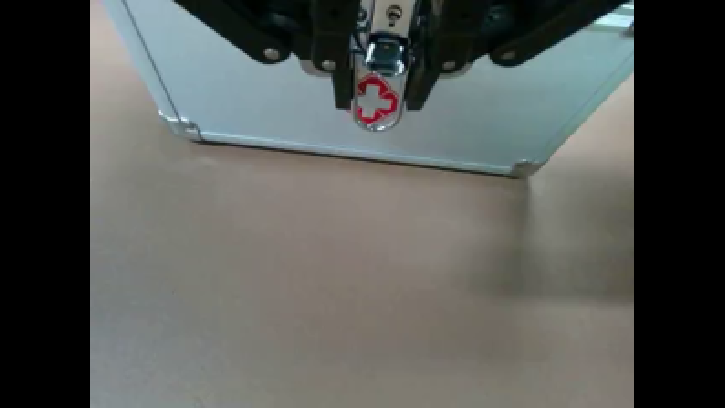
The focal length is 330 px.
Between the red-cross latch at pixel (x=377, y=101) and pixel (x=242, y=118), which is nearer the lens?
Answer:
red-cross latch at pixel (x=377, y=101)
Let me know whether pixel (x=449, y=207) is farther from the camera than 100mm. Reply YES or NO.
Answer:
YES
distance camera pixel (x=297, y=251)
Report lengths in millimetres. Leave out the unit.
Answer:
186
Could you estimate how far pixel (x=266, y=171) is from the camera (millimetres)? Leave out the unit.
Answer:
212
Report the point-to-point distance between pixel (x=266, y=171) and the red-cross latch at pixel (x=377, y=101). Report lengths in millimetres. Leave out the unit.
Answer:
88
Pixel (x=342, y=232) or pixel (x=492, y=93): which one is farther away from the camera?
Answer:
pixel (x=342, y=232)
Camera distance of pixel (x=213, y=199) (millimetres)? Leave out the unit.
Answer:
196
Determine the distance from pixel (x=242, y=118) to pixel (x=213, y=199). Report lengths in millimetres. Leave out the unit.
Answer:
51
